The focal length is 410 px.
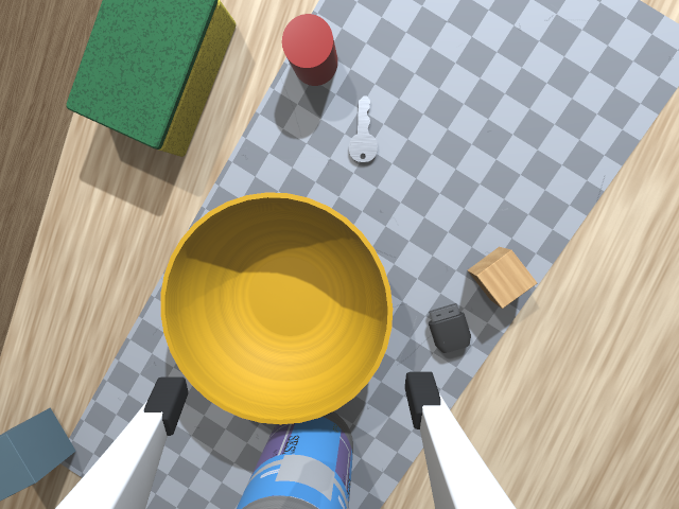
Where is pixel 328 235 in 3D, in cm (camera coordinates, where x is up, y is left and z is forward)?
(1.2, 0.7, 27.7)

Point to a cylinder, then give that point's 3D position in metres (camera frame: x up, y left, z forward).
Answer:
(310, 49), at (0.124, 0.018, 0.250)

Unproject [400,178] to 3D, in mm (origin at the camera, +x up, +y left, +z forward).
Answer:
(53, -42, 288)

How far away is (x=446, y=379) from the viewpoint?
0.299 m

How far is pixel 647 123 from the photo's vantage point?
27.2 centimetres

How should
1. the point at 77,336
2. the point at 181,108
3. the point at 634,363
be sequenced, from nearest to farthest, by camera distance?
the point at 181,108
the point at 634,363
the point at 77,336

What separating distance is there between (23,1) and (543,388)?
4.911 feet

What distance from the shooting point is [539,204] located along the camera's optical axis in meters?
0.282

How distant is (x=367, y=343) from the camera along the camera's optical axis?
27.1 centimetres

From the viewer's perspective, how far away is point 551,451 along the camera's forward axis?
300 mm

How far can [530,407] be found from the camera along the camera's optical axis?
298 millimetres

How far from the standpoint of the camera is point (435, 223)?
11.38 inches

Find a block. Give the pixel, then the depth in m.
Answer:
(502, 277), 0.262 m

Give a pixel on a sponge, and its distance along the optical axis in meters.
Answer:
(152, 68), 0.256 meters

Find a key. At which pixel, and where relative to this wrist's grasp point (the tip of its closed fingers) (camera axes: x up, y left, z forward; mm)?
[363, 136], offset (124, -31, 143)

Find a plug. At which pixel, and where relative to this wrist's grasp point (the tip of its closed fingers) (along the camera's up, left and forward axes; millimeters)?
[449,329], offset (-8, -89, 143)

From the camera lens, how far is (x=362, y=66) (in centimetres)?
28.3

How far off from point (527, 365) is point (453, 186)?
0.453ft

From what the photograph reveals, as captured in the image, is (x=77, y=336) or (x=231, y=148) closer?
(x=231, y=148)

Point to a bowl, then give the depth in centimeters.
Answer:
[276,308], 30.0 centimeters

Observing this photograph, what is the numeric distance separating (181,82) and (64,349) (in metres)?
0.225

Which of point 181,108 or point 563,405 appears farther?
point 563,405

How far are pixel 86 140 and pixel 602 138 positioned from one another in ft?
1.185
